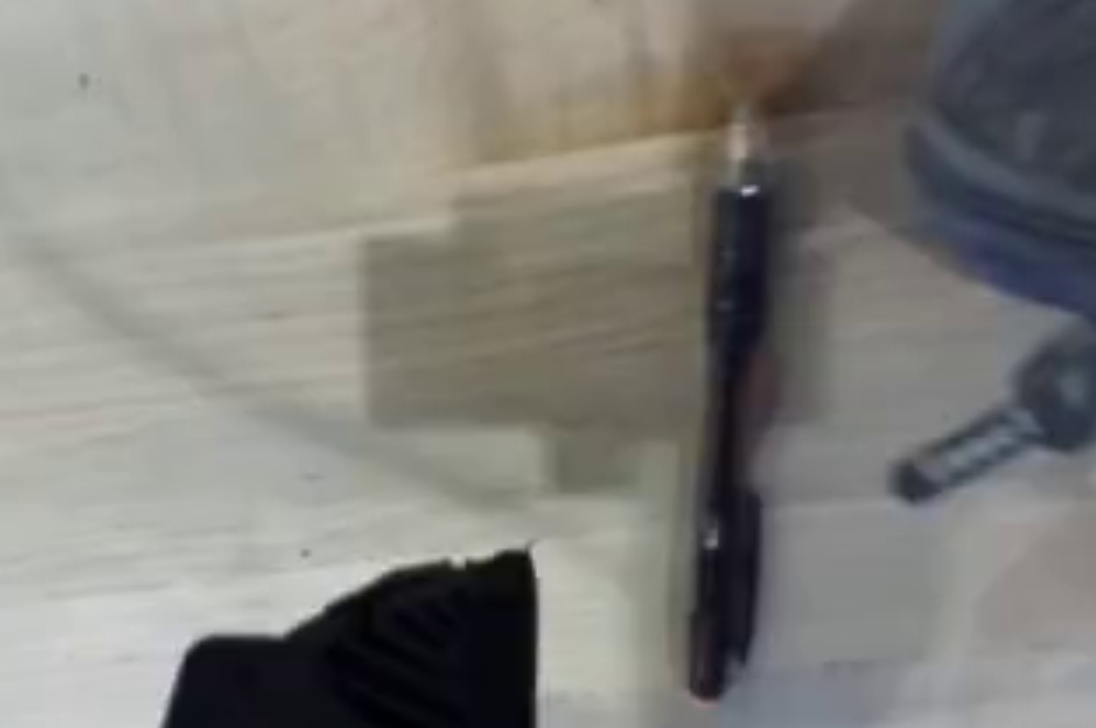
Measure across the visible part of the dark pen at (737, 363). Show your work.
Physical size ≈ 14.0 cm
Endpoints: (721, 695), (750, 111)
Apparent size = √((750 − 721)² + (695 − 111)²) = 585 px
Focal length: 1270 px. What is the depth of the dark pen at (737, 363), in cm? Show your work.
Distance = focal length × physical size ÷ apparent size = 1270 × 14.0 ÷ 585 = 30.4 cm
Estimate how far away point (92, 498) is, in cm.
30.6
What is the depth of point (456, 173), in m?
0.270
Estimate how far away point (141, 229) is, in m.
0.277
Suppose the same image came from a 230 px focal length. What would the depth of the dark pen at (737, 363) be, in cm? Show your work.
Distance = focal length × physical size ÷ apparent size = 230 × 14.0 ÷ 585 = 5.5 cm
